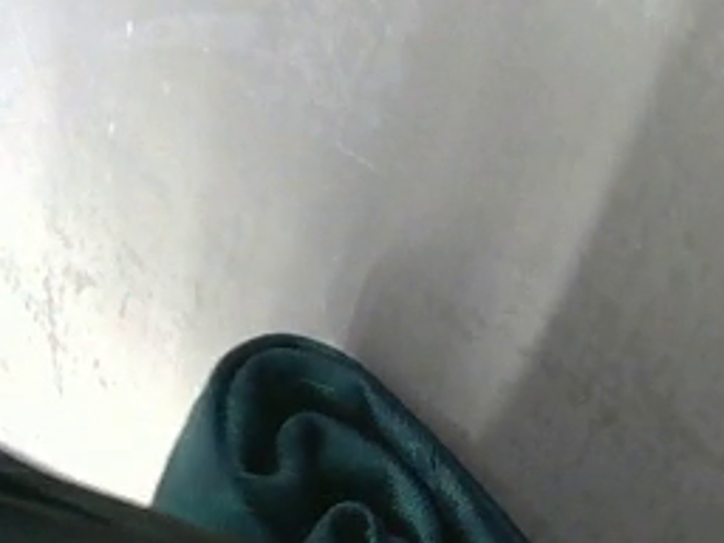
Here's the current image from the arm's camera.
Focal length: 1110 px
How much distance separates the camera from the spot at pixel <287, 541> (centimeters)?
14.7

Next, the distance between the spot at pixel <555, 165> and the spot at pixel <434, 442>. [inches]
1.6

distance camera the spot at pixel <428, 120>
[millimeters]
135

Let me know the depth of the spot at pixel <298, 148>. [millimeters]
155

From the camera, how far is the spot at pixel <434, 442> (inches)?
5.6

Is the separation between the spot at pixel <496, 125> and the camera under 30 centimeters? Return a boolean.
true

